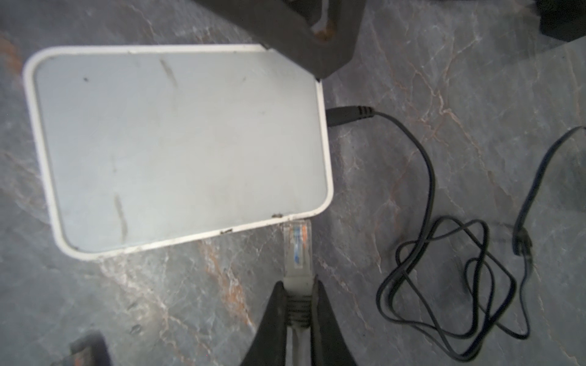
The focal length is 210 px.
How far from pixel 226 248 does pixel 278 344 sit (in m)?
0.054

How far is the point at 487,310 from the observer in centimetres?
13.3

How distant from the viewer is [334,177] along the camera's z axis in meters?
0.116

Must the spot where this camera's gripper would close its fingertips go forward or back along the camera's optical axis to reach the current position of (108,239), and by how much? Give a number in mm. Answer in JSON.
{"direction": "back", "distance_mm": 17}

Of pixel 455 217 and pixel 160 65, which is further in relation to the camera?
pixel 455 217

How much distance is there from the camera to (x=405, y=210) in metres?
0.128

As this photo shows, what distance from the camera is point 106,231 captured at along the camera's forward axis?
7.7 centimetres

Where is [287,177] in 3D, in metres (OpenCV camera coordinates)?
(-0.003, 0.001, 0.089)

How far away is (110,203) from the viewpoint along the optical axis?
77 millimetres

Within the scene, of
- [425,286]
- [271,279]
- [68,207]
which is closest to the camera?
[68,207]

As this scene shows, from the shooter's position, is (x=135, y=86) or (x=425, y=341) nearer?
(x=135, y=86)

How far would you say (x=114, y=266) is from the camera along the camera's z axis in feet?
0.308

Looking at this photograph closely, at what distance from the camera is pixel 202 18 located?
99 millimetres

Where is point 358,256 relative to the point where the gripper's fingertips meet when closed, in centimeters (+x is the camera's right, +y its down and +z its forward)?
(3.8, -0.6, 2.7)

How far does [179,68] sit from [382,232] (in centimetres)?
12.9

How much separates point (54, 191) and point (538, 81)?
28.7 centimetres

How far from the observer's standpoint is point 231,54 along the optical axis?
8.3cm

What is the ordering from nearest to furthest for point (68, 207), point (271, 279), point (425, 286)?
point (68, 207) < point (271, 279) < point (425, 286)

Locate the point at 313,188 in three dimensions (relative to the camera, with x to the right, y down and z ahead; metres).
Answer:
(0.008, 0.006, 0.091)

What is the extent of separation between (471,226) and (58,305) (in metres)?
0.231

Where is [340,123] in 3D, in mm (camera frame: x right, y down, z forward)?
(22, -24, 100)

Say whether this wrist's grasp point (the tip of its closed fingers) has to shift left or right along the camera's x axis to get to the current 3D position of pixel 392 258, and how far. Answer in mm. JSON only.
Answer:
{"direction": "right", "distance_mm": 61}

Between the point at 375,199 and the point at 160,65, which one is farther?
the point at 375,199

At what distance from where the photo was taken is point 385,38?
121 mm

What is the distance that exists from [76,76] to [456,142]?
195mm

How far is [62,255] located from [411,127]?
0.188 m

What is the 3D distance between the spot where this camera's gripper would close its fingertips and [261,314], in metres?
0.030
